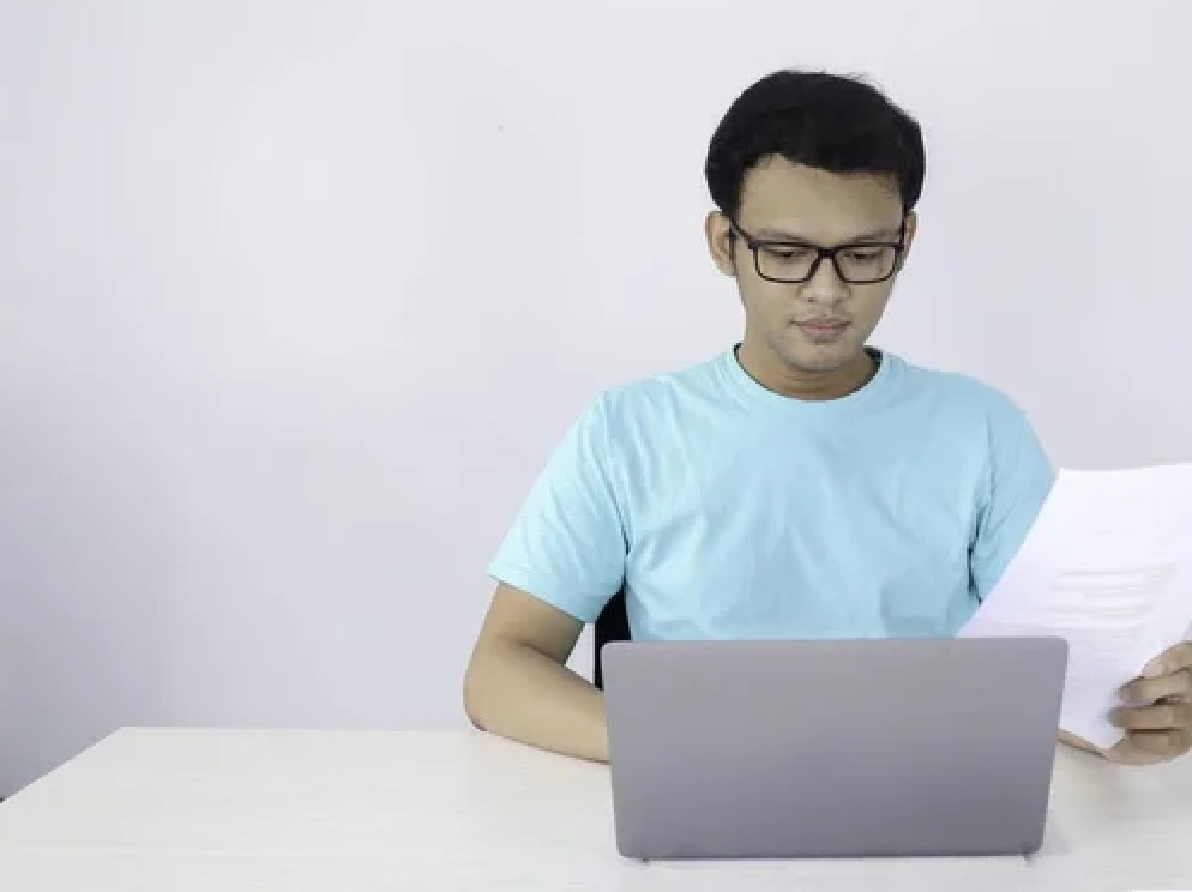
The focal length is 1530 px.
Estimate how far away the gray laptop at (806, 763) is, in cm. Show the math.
Endpoints: (610, 749), (1057, 743)
True size ≈ 31.5 cm
Size in the image = √((1057 − 610)² + (749 − 743)²) = 447 px
Distance from the camera = focal length × true size / size in the image = 1530 × 31.5 / 447 = 107.8 cm
